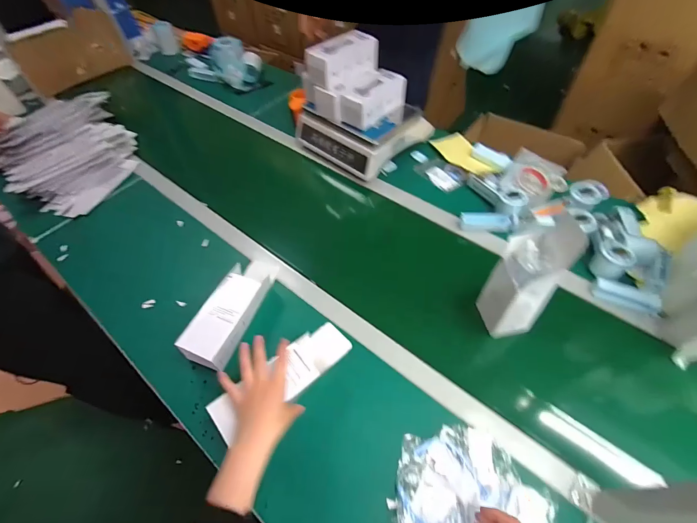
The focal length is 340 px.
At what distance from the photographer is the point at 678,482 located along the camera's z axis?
697 mm

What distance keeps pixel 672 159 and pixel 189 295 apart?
1794mm

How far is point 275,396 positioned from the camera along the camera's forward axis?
1.508ft

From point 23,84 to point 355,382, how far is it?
1510mm

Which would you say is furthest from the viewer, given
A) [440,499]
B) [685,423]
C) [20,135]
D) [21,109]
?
[21,109]

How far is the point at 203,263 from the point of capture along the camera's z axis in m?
0.764

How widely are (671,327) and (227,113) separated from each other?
1.277 meters

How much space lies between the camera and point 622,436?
0.771 m

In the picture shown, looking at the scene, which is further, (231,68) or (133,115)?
(133,115)

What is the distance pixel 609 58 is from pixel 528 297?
1.706 meters

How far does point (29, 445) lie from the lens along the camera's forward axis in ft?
4.160

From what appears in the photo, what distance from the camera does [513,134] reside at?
53.58 inches

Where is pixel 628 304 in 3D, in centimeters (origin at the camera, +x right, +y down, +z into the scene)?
(53.4, 8.2, 64.0)

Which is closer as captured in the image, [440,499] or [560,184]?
[440,499]

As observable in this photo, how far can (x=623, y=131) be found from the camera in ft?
5.363

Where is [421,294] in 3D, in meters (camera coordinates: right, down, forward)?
(0.174, 0.079, 0.802)

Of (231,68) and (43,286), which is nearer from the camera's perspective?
(43,286)

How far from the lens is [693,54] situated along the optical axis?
133.4cm

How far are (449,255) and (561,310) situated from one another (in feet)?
1.079

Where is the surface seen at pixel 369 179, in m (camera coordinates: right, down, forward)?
(0.054, -0.210, 0.860)

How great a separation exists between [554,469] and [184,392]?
1.989 ft

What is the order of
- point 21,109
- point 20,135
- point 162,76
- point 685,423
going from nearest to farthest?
1. point 685,423
2. point 20,135
3. point 21,109
4. point 162,76

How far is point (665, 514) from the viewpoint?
0.711 metres
